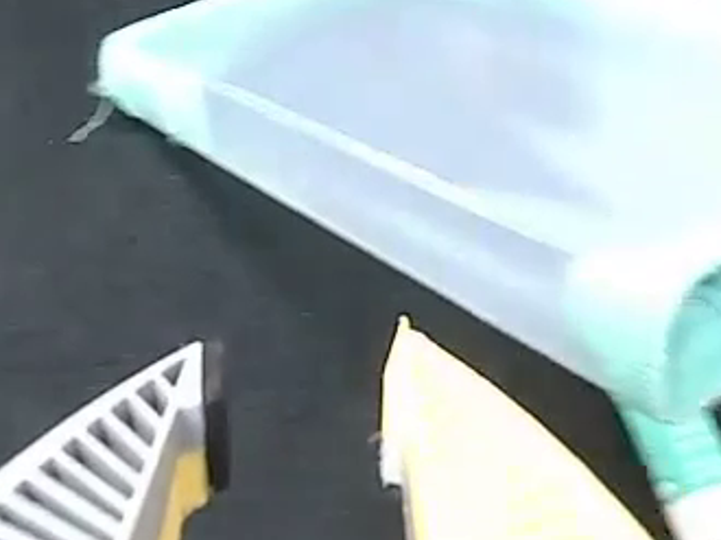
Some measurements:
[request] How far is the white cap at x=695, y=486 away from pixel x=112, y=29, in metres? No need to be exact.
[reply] Straight line: 0.22 m.
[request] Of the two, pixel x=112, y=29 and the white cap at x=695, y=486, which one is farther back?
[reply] Pixel x=112, y=29 is more distant.
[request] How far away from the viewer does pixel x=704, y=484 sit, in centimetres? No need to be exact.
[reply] I'd estimate 26 cm.
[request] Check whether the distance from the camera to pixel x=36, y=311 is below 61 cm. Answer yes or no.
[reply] yes
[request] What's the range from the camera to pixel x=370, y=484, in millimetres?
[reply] Depth: 266 mm.
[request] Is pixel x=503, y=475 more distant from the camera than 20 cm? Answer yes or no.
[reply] no
